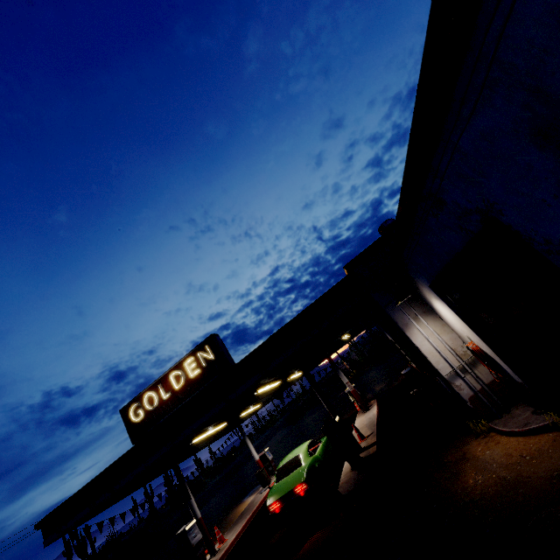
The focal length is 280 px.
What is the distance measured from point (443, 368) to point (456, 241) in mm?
4448

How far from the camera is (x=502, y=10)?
146 cm

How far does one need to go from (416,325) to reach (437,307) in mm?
727

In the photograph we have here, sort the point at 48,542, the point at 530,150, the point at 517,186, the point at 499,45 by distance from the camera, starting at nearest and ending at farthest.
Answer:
the point at 499,45, the point at 530,150, the point at 517,186, the point at 48,542

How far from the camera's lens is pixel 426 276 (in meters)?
5.64

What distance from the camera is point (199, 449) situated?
17.3 m

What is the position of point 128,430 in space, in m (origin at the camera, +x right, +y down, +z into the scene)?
(-6.25, 6.21, 11.52)

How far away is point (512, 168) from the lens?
2094 mm

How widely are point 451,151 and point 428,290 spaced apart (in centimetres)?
432

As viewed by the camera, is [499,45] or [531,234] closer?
[499,45]

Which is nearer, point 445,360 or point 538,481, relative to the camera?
point 538,481

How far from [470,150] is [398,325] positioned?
565 centimetres

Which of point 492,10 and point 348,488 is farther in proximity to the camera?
point 348,488

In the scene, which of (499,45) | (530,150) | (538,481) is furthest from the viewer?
(538,481)

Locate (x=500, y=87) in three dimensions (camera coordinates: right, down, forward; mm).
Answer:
(1377, -1202, 1745)

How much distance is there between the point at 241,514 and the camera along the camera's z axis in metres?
14.3

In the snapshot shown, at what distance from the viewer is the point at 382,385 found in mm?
22422

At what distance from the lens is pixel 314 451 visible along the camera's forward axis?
1216cm

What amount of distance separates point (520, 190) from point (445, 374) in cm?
583

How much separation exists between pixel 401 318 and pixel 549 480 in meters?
3.80

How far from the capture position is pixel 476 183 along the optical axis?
253cm

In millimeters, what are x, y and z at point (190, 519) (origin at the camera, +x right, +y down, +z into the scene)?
(-7447, 19871, 23250)

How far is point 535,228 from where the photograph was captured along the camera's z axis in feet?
7.59
